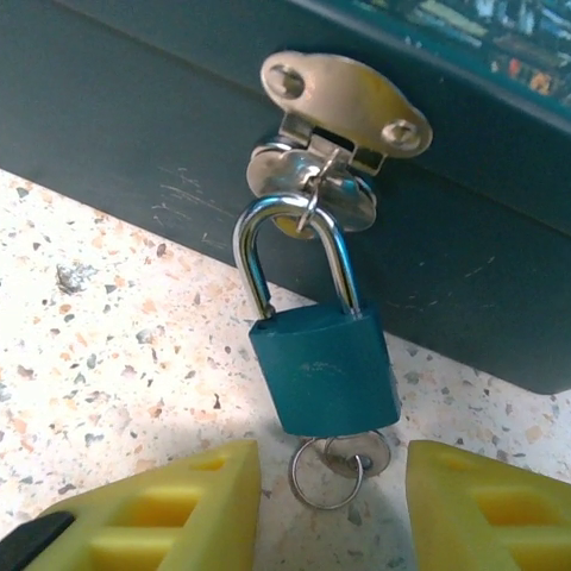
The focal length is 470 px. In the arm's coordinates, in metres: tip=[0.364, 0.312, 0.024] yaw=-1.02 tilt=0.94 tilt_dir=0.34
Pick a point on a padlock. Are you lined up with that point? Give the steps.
Padlock: pixel (322, 381)
Going straight down, the gripper lands at: (320, 468)
Gap right in the image ≈ -0.006 m
Gap up in the image ≈ 0.013 m
Image right, in the arm's axes = (cos(yaw), sin(yaw)) = (cos(-1.02), sin(-1.02)) = (0.523, -0.852)
Image up, in the arm's axes = (-sin(yaw), cos(yaw)) = (0.852, 0.523)
Move = gap right × image right + gap up × image up = -0.006 × (0.523, -0.852) + 0.013 × (0.852, 0.523) = (0.008, 0.012) m
Goal = tip + move = (0.364, 0.312) + (0.008, 0.012) = (0.372, 0.324) m
Distance to move = √(0.008² + 0.012²) = 0.014 m
Lined up (within 0.02 m)? 0.014 < 0.02, so yes
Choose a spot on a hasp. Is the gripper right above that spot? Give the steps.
Hasp: pixel (343, 107)
Going straight down, the gripper lands at: (320, 468)
Gap right in the image ≈ -0.013 m (as if seen from straight overhead; perspective puts the point's pixel right of the landing spot)
Gap up in the image ≈ 0.038 m
Image right, in the arm's axes = (cos(yaw), sin(yaw)) = (cos(-1.02), sin(-1.02)) = (0.523, -0.852)
Image up, in the arm's axes = (-sin(yaw), cos(yaw)) = (0.852, 0.523)
Move = gap right × image right + gap up × image up = -0.013 × (0.523, -0.852) + 0.038 × (0.852, 0.523) = (0.026, 0.031) m
Goal = tip + move = (0.364, 0.312) + (0.026, 0.031) = (0.390, 0.343) m
Distance to move = √(0.026² + 0.031²) = 0.040 m
Lined up (within 0.02 m)? 0.040 ≥ 0.02, so no
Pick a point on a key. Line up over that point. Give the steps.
Key: pixel (350, 453)
Going straight down, the gripper lands at: (320, 468)
Gap right in the image ≈ 0.007 m
Gap up in the image ≈ 0.004 m
Image right, in the arm's axes = (cos(yaw), sin(yaw)) = (cos(-1.02), sin(-1.02)) = (0.523, -0.852)
Image up, in the arm's axes = (-sin(yaw), cos(yaw)) = (0.852, 0.523)
Move = gap right × image right + gap up × image up = 0.007 × (0.523, -0.852) + 0.004 × (0.852, 0.523) = (0.007, -0.004) m
Goal = tip + move = (0.364, 0.312) + (0.007, -0.004) = (0.371, 0.308) m
Distance to move = √(0.007² + (-0.004)²) = 0.008 m
Lined up before the move (within 0.02 m)? 0.008 < 0.02, so yes
